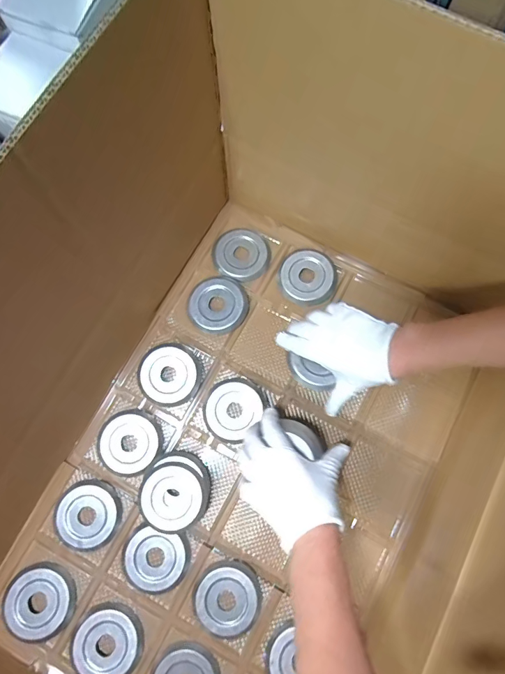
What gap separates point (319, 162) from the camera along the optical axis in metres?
0.478

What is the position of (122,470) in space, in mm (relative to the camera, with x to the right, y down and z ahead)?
(-171, 176, 540)

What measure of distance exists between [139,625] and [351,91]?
638 mm

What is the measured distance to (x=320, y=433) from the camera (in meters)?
0.556

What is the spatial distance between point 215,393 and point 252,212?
279mm

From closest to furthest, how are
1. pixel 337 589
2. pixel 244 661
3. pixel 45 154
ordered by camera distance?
pixel 337 589 → pixel 45 154 → pixel 244 661

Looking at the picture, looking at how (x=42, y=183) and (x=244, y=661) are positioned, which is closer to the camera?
(x=42, y=183)

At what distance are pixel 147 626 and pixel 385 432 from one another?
0.388 metres

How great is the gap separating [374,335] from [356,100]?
0.790ft

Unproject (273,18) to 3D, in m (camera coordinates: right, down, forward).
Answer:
(0.018, -0.267, 0.344)

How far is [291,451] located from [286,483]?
0.033m

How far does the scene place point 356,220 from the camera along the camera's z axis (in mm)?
533

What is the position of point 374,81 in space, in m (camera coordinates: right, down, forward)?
(0.103, -0.217, 0.347)

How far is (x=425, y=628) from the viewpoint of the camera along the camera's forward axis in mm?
402

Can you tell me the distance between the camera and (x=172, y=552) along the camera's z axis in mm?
521

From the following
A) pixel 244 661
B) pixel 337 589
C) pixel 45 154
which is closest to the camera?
pixel 337 589

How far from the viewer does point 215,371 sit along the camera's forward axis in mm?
571

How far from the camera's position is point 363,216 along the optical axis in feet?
1.703

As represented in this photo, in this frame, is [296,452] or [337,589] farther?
[296,452]

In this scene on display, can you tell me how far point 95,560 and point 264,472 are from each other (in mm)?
266

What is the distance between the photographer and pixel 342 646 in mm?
317

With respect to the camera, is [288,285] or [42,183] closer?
[42,183]

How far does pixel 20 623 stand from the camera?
0.496m
